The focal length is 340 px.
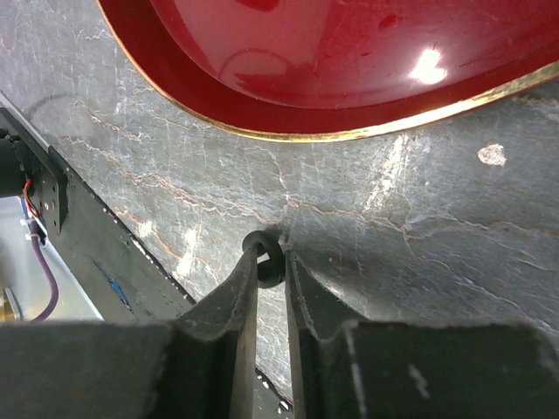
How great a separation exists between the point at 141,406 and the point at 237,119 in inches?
4.32

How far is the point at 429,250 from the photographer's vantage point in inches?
4.50

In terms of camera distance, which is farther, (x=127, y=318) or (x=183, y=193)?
(x=127, y=318)

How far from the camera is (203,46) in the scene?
0.16 meters

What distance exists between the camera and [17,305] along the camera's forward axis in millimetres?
607

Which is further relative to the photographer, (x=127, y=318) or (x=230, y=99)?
(x=127, y=318)

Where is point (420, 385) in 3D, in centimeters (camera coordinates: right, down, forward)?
(1.3, 1.6, 3.1)

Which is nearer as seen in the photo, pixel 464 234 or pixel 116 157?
pixel 464 234

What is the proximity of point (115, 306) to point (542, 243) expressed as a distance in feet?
1.00

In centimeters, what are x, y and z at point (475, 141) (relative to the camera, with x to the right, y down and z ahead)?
(5.8, -2.0, 9.9)

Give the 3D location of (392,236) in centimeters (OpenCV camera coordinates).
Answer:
(4.1, 1.0, 12.2)

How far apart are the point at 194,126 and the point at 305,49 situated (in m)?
0.08

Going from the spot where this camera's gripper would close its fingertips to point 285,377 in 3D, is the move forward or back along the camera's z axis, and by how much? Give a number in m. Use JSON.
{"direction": "forward", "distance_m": 0.026}

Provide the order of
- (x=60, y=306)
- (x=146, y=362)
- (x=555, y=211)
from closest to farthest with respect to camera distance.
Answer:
(x=146, y=362)
(x=555, y=211)
(x=60, y=306)

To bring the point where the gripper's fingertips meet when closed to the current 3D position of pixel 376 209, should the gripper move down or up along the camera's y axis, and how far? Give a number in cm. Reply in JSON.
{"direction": "up", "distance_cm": 2.1}

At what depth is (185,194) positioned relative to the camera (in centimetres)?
20.1

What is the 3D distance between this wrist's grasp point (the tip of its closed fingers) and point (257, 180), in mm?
37

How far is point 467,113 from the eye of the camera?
0.10 metres

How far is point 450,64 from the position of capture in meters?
0.10

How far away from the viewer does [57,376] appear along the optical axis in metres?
0.03

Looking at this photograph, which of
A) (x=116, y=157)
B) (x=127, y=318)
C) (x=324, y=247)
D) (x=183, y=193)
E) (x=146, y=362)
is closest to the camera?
(x=146, y=362)

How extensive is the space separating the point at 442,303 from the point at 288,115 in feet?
0.28

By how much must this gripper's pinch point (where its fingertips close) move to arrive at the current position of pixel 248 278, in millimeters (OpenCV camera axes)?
(-7, 1, -41)

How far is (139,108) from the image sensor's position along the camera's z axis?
0.22 metres

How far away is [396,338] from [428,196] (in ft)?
0.29

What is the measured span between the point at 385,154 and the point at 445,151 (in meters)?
0.02

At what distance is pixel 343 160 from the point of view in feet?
0.42
